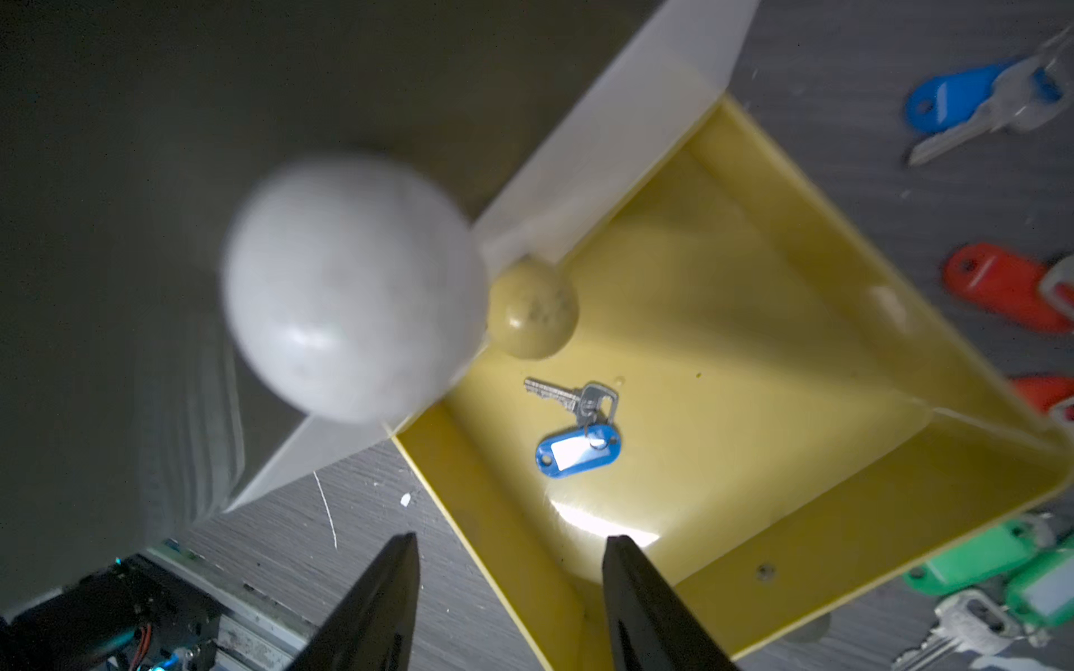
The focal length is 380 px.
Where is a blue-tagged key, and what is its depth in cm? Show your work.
Pixel: (579, 450)
Endpoints: (537, 463), (620, 438)
Span in the image = √((620 - 537)² + (463 - 438)²) = 87 px
Actual span ≈ 5.1 cm
Depth = focal length × actual span / span in the image = 380 × 5.1 / 87 = 22.3 cm
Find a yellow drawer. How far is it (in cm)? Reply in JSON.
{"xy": [829, 441], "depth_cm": 18.0}
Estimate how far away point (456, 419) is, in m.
0.236
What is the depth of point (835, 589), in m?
0.137
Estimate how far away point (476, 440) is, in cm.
23.7
